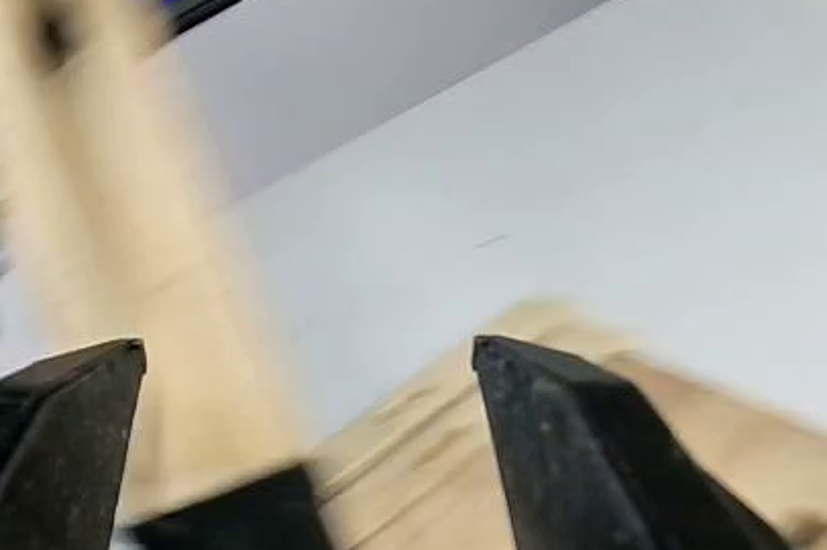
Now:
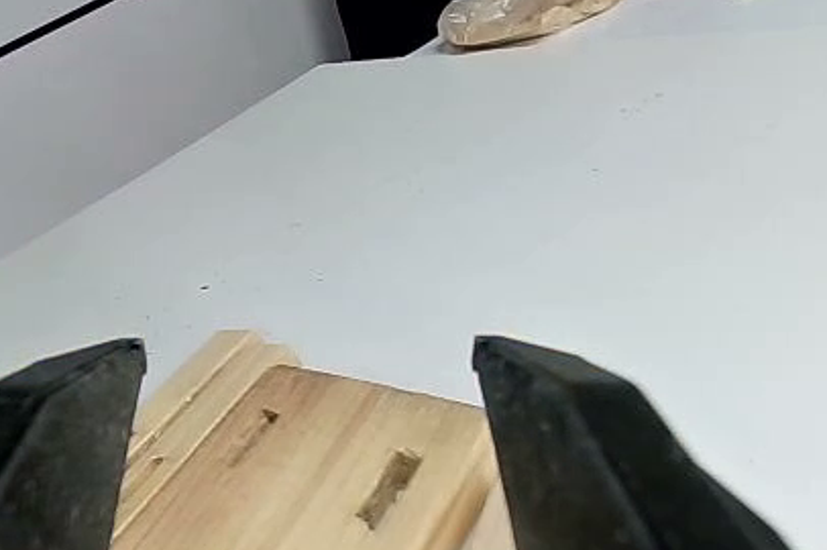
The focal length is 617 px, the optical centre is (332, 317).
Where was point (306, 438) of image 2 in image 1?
hidden
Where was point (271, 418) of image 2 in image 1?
hidden
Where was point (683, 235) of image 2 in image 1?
out of view
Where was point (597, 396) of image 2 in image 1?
on the gripper
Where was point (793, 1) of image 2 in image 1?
out of view
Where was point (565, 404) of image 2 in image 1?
on the gripper
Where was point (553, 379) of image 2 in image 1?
on the gripper
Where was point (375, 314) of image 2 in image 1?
[733, 310]
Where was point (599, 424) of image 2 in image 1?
on the gripper
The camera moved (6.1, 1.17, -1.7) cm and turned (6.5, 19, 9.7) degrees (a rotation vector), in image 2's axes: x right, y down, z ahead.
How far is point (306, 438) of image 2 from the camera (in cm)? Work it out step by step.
Match in image 1: hidden, so can't triangulate
Estimated depth: about 27.2 cm
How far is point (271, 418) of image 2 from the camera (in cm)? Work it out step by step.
Match in image 1: hidden, so can't triangulate
Estimated depth: about 29.3 cm
